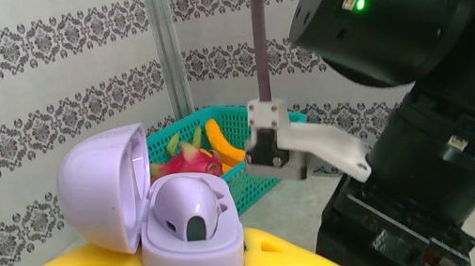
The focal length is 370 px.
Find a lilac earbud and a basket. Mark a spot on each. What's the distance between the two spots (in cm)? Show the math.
Lilac earbud: pixel (188, 210), depth ≈ 6.8 cm
Basket: pixel (248, 187), depth ≈ 58.7 cm
Difference across the image ≈ 13.4 cm
Depth difference = 58.7 - 6.8 = 51.9 cm
Straight-line distance = √(difference across the image² + depth difference²) = √(13.4² + 51.9²) = 53.6 cm
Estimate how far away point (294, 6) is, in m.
0.65
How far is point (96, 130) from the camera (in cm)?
68.7
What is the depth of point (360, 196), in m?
0.18
